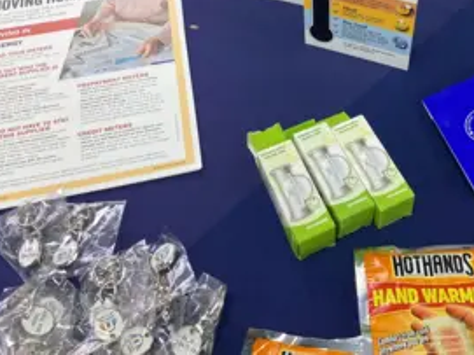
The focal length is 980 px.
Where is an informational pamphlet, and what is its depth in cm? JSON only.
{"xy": [72, 83], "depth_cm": 87.1}
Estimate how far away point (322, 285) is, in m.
0.77
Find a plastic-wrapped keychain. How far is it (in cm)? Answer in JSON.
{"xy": [107, 299], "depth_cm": 73.7}
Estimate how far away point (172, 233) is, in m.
0.79
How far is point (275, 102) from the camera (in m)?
0.86
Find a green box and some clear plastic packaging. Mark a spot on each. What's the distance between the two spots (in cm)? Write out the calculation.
Green box: at (292, 191), depth ≈ 76.8 cm
Clear plastic packaging: at (58, 236), depth ≈ 77.9 cm
Gap in the image plane ≈ 19.0 cm
Depth gap = 77.9 − 76.8 = 1.1 cm
Distance = √(gap in the image plane² + depth gap²) = √(19.0² + 1.1²) = 19.0 cm
